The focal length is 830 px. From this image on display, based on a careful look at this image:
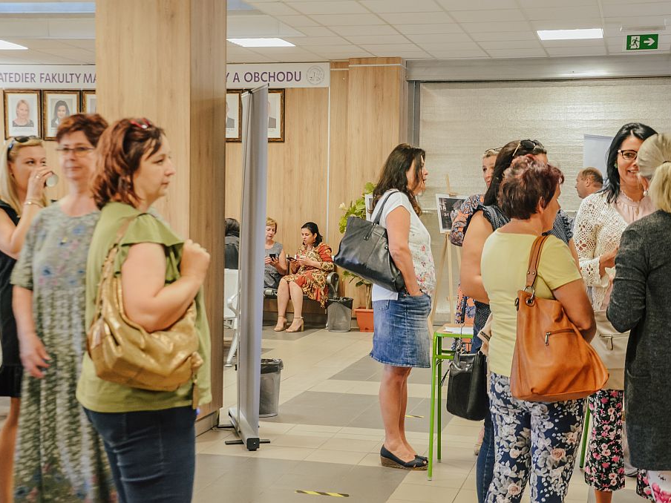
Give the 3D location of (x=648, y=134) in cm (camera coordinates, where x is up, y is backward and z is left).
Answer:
(50, -360, -135)

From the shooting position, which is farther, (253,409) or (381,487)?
(253,409)

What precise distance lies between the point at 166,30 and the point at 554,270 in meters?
3.19

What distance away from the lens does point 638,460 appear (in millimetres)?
2643

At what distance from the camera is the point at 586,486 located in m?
4.33

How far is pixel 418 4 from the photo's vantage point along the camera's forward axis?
26.1ft

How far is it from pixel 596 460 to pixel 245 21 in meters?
7.29

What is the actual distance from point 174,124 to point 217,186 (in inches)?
20.9

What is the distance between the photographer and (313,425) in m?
5.56

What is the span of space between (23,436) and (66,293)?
52 cm

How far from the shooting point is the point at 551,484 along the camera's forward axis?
9.06 feet

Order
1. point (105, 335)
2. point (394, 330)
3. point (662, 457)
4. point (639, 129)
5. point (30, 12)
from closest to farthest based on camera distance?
point (105, 335), point (662, 457), point (639, 129), point (394, 330), point (30, 12)

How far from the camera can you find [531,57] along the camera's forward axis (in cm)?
1068

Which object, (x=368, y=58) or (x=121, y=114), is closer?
(x=121, y=114)

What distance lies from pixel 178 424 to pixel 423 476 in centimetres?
244

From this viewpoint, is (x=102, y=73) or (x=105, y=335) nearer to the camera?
(x=105, y=335)

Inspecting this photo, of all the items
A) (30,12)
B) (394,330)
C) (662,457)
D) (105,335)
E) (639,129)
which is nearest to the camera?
(105,335)

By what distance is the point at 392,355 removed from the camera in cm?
440

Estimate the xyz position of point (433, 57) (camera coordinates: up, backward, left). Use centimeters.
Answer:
(250, -1073, -127)

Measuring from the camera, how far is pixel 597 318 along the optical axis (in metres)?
3.53

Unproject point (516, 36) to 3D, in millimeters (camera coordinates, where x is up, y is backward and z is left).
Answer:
(2414, -9364, -2030)

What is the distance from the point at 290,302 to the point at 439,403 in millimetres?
6528

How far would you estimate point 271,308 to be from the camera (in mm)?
11167
